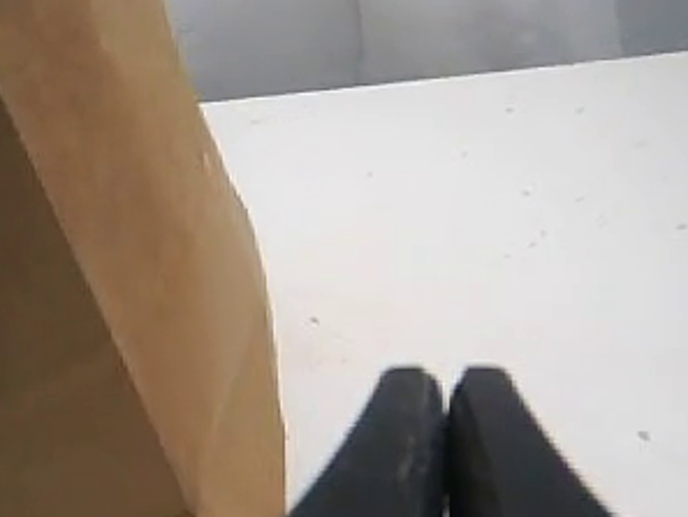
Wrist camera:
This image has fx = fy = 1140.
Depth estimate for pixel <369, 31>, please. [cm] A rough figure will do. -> Estimated at 85 cm.
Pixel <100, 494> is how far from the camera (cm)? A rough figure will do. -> 28 cm from the camera.
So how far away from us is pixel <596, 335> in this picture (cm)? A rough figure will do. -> 45 cm from the camera.
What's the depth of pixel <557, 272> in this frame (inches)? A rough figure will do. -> I'd say 19 in.
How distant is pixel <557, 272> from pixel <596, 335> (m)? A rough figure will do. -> Approximately 0.05 m.
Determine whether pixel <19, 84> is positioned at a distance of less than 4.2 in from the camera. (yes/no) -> no
